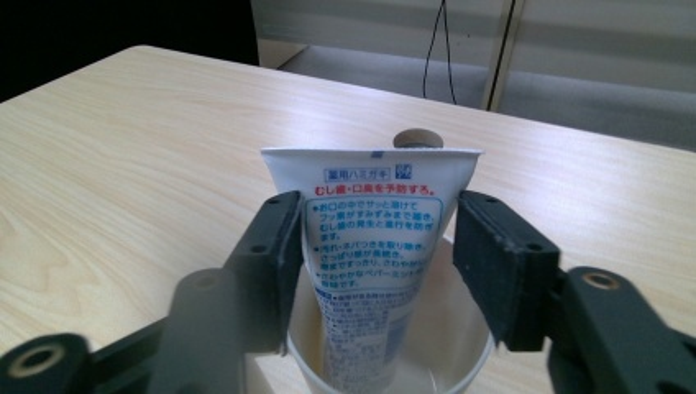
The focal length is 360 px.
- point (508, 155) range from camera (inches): 13.2
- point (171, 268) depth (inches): 10.6
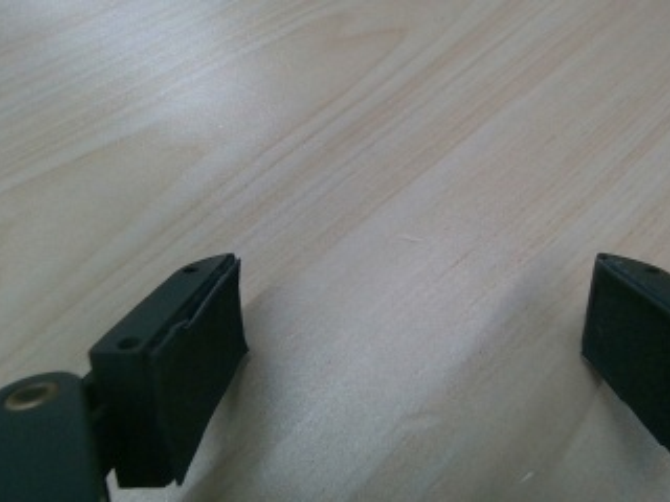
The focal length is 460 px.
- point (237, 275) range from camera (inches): 3.6
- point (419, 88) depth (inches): 5.8
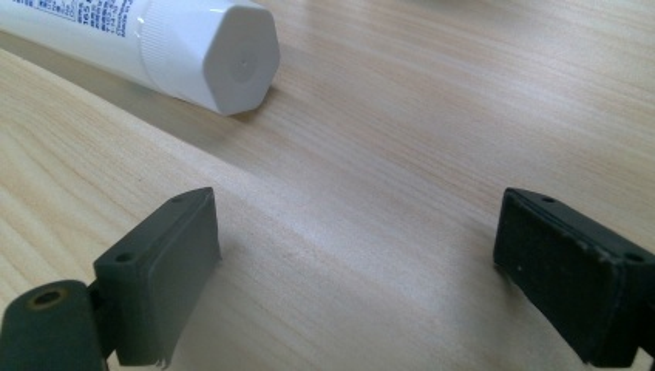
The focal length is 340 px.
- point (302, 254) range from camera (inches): 4.0
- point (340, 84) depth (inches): 5.3
